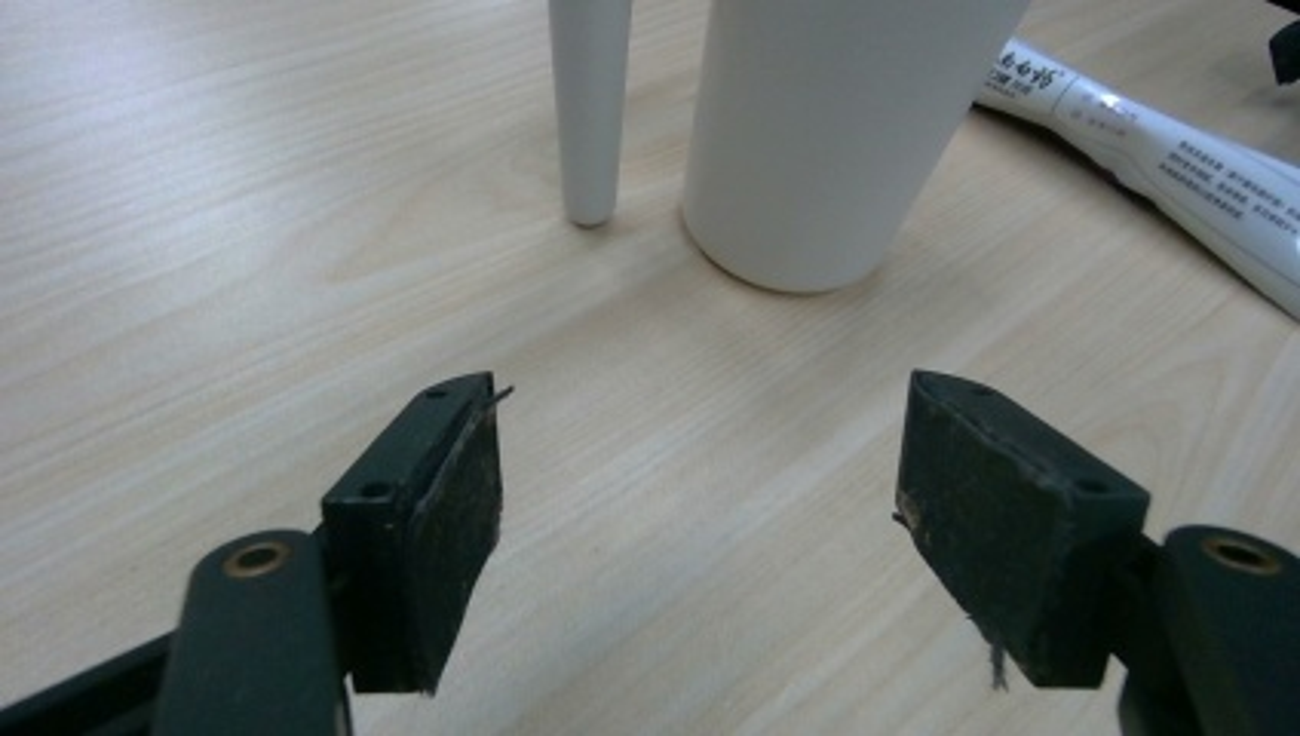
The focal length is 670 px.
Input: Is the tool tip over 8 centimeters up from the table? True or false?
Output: false
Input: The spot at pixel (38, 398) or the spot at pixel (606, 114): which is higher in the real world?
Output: the spot at pixel (606, 114)
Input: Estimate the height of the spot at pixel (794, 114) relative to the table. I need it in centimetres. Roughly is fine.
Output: roughly 6 centimeters
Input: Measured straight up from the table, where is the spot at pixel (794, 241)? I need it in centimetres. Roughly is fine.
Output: roughly 2 centimeters
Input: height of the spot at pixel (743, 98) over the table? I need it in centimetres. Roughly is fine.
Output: roughly 6 centimeters
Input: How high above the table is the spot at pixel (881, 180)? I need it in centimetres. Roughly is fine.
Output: roughly 5 centimeters
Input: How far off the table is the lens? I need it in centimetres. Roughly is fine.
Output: roughly 15 centimeters
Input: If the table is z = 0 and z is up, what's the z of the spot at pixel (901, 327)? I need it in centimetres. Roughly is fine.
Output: roughly 0 centimeters
